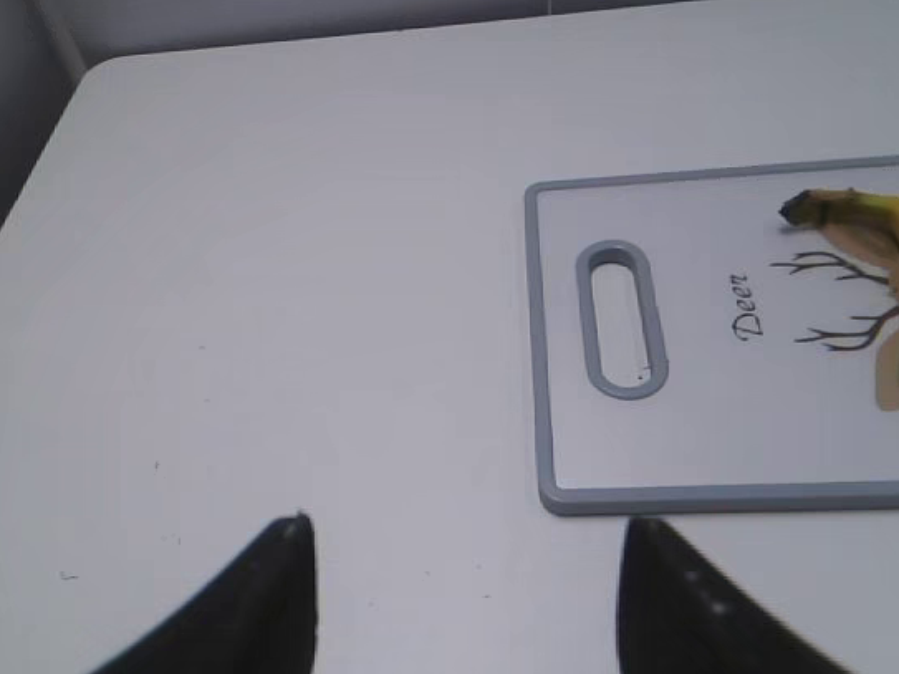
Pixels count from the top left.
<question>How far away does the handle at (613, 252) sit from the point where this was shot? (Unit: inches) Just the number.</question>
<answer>18.2</answer>
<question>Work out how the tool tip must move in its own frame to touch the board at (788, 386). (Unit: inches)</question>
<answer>right: 6.2, down: 3.0 and forward: 10.3</answer>
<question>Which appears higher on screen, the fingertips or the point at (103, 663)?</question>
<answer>the fingertips</answer>
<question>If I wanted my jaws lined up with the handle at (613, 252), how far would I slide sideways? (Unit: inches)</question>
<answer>right: 3.5</answer>
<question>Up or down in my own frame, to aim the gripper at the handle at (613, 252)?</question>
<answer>down</answer>
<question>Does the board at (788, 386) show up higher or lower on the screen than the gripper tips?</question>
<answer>higher</answer>
